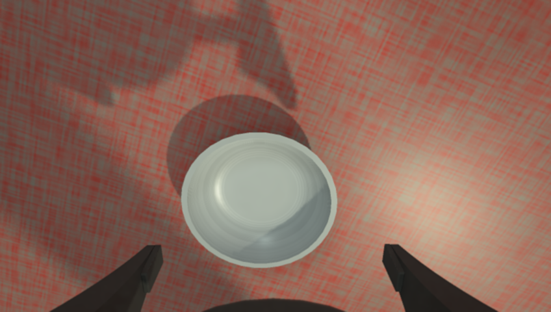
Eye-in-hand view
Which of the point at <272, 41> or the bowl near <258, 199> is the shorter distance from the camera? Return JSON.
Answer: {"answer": "point at <272, 41>"}
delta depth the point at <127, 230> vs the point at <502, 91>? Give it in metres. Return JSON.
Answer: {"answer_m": 0.036}
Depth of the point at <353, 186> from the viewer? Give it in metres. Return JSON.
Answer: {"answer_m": 0.200}
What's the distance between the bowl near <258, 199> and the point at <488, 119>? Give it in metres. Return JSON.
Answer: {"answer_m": 0.130}
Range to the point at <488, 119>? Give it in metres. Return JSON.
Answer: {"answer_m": 0.184}
